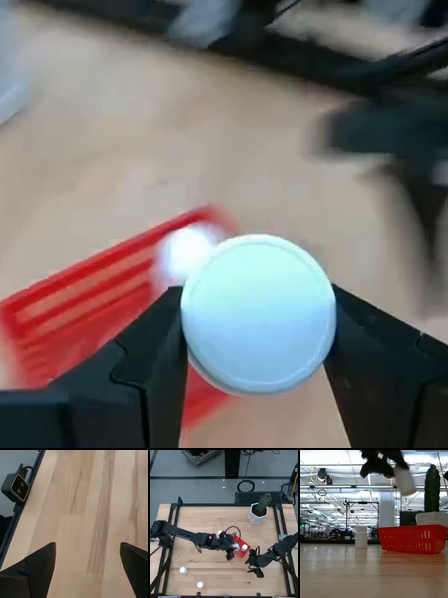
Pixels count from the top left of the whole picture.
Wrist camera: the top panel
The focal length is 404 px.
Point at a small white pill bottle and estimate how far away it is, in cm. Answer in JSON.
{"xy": [259, 310], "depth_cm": 9.1}
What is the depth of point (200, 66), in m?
0.448
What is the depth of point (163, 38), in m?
0.458
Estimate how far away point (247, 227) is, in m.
0.343
